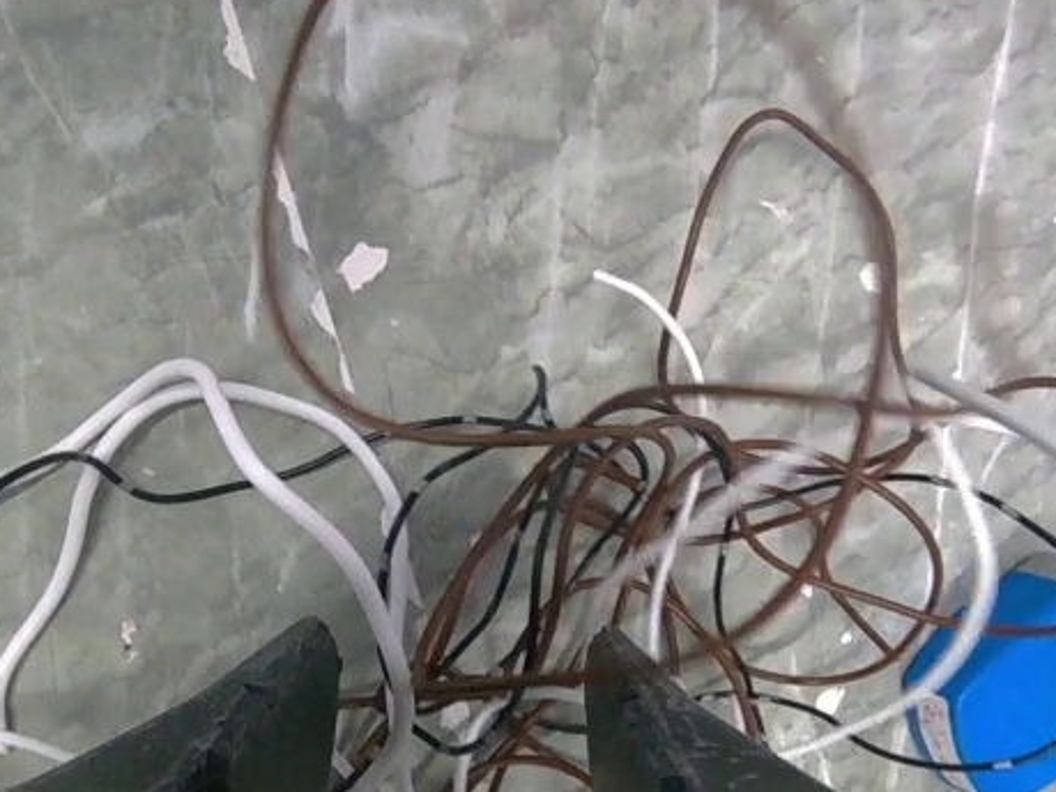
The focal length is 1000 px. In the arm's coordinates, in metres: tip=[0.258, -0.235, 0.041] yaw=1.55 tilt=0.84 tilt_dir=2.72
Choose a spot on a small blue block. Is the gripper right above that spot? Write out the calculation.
Small blue block: pixel (1020, 691)
Spot straight below the gripper: (392, 601)
Gap right in the picture ≈ 0.141 m
Gap up in the picture ≈ -0.027 m
Picture right, in the arm's axes = (cos(yaw), sin(yaw)) = (cos(1.55), sin(1.55)) = (0.021, 1.000)
Picture up, in the arm's axes = (-sin(yaw), cos(yaw)) = (-1.000, 0.021)
Move = gap right × picture right + gap up × picture up = 0.141 × (0.021, 1.000) + (-0.027) × (-1.000, 0.021) = (0.030, 0.140) m
Target = tip + move = (0.258, -0.235) + (0.030, 0.140) = (0.288, -0.095) m
Length of the move = √(0.030² + 0.140²) = 0.143 m
Lined up (within 0.02 m)? 0.143 ≥ 0.02, so no
